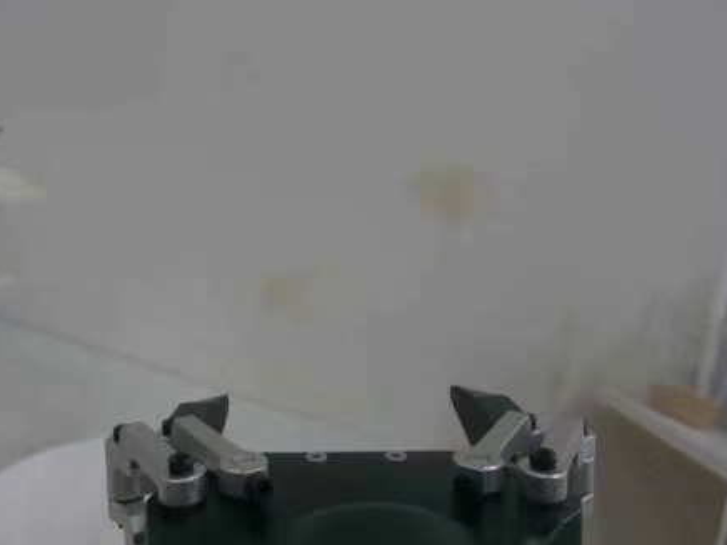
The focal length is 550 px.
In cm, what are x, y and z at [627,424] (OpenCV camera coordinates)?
(34.6, 20.0, 74.9)

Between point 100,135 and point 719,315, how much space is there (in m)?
0.756

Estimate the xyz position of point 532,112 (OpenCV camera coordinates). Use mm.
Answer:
(211, -201, 709)

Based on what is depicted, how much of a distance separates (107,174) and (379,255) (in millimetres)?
340

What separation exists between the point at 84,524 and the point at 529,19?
709mm

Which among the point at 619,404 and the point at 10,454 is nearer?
the point at 10,454

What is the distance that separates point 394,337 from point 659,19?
1.724 ft

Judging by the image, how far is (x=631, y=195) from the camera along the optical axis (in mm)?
744

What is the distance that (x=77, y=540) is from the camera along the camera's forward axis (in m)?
0.316

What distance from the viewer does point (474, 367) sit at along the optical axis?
0.730 meters

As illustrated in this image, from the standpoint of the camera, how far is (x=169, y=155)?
632mm

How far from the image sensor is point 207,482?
148 millimetres

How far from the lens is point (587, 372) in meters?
0.761

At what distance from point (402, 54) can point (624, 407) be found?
0.503m

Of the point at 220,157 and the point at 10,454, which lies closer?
the point at 10,454

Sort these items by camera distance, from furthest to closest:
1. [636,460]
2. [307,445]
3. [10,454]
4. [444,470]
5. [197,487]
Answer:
1. [636,460]
2. [307,445]
3. [10,454]
4. [444,470]
5. [197,487]

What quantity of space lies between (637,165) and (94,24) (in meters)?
0.694

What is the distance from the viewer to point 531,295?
0.734 meters

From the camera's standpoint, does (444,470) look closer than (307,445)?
Yes

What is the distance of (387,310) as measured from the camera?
2.299 ft

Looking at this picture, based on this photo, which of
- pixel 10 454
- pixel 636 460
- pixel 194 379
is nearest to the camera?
pixel 10 454

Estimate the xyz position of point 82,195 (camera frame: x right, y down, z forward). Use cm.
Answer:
(-32.9, -9.0, 61.7)

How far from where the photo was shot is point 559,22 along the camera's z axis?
0.704m
